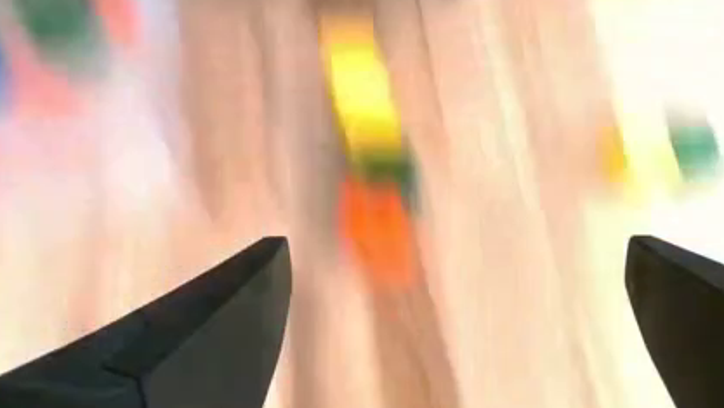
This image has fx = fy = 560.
From where the picture was taken, pixel 535,80 is about 369 millimeters away.
The scene depth at pixel 459,249 is 324 millimeters.
From the camera, pixel 252,98 is more distant than pixel 419,351 by 52 millimeters.
Pixel 570,99 and pixel 459,249 sit about 133 millimeters from each other.
Looking through the camera, pixel 570,99 is about 365 millimeters away.
Measured from the camera, pixel 723,231 is 333 millimeters away.
From the look of it, pixel 526,68 is 372 millimeters from the camera.
